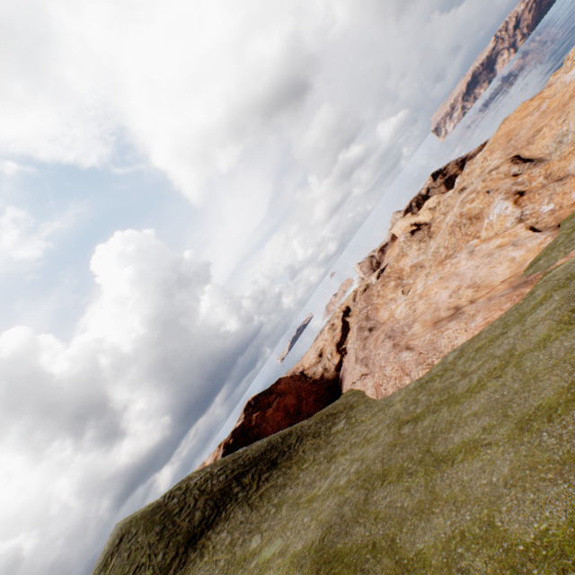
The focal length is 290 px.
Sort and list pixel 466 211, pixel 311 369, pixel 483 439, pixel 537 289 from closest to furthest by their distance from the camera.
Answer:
pixel 483 439 → pixel 537 289 → pixel 466 211 → pixel 311 369

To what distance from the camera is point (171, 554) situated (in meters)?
16.9

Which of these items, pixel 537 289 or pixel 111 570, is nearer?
pixel 537 289

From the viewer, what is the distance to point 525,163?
78.3ft

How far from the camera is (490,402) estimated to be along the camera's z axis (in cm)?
870

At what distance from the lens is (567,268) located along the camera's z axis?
1141cm

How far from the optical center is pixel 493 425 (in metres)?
7.67

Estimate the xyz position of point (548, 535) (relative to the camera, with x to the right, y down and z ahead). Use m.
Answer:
(3.96, 3.75, 4.36)

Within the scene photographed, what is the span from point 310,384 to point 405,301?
23382 mm

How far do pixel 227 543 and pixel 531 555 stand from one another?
16511 millimetres

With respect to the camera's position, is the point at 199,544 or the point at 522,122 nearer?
the point at 199,544

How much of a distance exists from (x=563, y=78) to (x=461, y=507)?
143 ft

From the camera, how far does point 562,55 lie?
76562 mm

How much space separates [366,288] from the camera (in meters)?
51.8

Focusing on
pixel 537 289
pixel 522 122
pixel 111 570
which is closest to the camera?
pixel 537 289

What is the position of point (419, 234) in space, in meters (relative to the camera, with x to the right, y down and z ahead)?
(19.71, -8.01, 43.06)

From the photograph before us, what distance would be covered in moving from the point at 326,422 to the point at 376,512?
48.4 ft

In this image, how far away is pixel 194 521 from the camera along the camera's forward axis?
18.4 m

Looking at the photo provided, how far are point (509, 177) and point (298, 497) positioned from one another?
28200mm

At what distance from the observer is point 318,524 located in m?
10.6

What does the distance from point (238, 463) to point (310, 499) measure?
34.7 feet

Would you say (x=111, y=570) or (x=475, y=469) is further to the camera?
(x=111, y=570)

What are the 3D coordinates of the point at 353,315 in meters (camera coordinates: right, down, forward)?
(13.27, 5.69, 57.78)
